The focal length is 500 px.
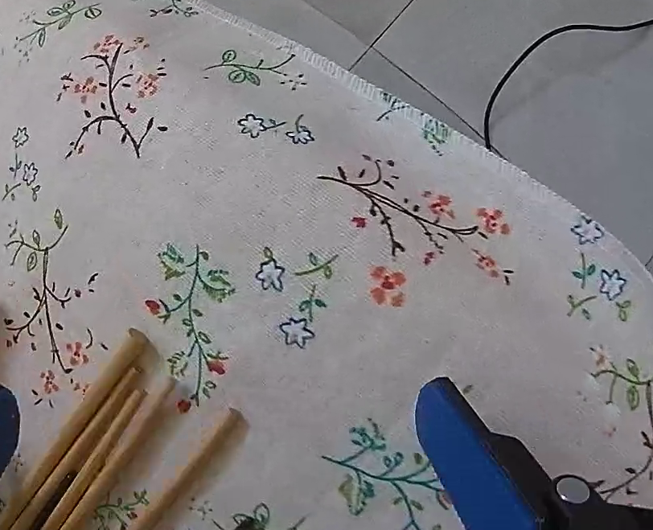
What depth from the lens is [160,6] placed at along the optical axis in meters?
0.182

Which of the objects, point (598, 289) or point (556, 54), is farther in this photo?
point (556, 54)

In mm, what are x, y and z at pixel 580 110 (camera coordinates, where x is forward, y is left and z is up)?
(365, -220, 124)

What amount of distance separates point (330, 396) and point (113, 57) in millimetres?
143

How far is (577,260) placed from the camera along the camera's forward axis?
0.461 ft

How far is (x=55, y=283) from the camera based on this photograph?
0.166m

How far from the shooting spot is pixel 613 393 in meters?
0.125

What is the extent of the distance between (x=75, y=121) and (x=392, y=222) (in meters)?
0.123

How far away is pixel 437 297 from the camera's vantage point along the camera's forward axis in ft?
0.441

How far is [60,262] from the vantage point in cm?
16.6

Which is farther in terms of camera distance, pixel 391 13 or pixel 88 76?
pixel 391 13

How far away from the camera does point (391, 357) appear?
13.7 cm

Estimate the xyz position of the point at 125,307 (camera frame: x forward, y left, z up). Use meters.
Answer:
(0.159, 0.068, -0.015)

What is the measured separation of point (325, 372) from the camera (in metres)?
0.142

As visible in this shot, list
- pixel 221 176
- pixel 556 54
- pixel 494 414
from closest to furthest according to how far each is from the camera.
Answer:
pixel 494 414 → pixel 221 176 → pixel 556 54

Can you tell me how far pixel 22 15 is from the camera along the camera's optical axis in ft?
0.576

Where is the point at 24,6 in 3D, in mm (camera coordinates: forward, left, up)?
(176, 135, 123)

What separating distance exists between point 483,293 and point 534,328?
1.9 cm

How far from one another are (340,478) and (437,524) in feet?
0.110

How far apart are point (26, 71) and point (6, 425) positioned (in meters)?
0.158

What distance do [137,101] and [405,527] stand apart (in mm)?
166

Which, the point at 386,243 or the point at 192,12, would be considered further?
the point at 192,12

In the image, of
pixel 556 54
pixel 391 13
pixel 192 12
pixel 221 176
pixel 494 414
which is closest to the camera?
pixel 494 414
